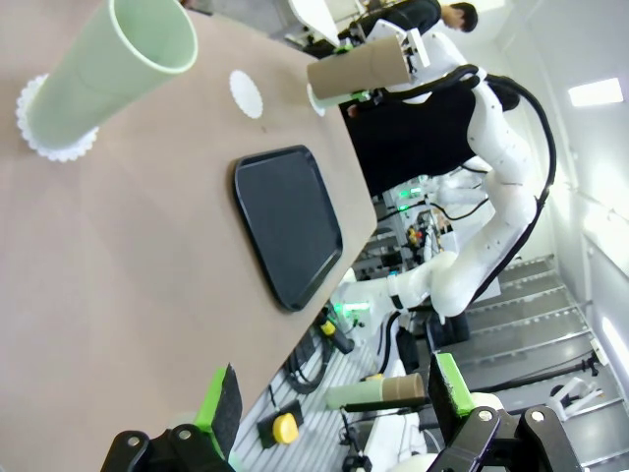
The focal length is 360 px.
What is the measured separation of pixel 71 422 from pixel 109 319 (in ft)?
0.344

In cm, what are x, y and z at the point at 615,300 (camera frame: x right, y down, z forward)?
(295.1, 57.6, 257.8)

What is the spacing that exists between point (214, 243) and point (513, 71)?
508.4 centimetres

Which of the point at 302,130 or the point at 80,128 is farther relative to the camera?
the point at 302,130

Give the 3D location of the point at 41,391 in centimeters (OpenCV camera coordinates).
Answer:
(-21.8, 12.0, 20.7)

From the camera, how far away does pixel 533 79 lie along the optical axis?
3.454 metres

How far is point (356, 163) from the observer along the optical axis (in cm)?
114.1

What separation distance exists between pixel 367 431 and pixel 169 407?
86.1 cm

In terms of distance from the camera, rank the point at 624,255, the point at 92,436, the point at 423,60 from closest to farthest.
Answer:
the point at 92,436 → the point at 423,60 → the point at 624,255

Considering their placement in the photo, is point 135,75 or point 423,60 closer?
point 135,75

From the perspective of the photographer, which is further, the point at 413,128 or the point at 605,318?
the point at 605,318

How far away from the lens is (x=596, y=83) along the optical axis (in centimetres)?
214.3

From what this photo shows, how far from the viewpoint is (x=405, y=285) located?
3.360ft

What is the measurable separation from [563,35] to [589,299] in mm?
2839

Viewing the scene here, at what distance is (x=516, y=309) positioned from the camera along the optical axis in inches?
156.60

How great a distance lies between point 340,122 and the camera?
1104 millimetres

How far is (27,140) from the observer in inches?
9.29

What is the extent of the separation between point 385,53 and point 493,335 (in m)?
4.117

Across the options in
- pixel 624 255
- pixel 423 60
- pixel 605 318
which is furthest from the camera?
pixel 605 318

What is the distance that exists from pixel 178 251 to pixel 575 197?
424.7 centimetres

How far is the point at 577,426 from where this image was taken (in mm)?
2085

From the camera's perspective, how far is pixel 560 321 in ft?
10.953

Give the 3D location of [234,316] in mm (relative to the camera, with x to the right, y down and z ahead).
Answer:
(-104, 97, 451)
